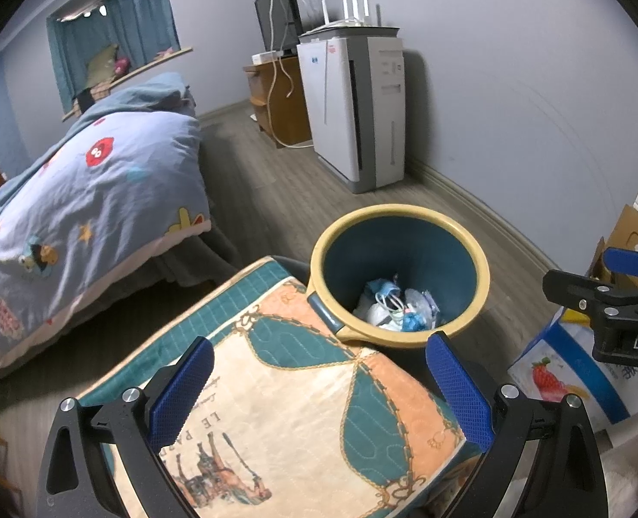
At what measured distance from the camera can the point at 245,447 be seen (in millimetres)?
240

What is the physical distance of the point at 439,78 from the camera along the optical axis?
2.071 ft

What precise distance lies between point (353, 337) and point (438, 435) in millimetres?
156

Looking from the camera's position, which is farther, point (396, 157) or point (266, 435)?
point (396, 157)

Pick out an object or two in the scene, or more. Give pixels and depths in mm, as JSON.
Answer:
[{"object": "cushion", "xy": [303, 413], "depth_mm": 264}]

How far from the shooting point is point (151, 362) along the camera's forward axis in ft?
1.062

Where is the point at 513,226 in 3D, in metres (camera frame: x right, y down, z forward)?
(0.577, -0.099, 0.629)

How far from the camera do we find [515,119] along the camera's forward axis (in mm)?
469

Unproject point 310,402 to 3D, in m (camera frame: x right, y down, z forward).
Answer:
(-0.010, 0.165, 0.272)

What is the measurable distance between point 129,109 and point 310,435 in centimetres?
77.0

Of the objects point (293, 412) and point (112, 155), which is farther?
point (112, 155)

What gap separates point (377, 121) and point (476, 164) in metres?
0.348

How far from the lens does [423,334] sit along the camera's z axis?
27.7 centimetres

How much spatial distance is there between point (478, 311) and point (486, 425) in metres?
0.271

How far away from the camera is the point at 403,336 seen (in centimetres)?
28.0

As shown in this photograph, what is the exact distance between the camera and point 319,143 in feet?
3.498

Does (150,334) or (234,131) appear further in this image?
(234,131)

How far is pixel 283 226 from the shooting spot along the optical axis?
0.878 meters
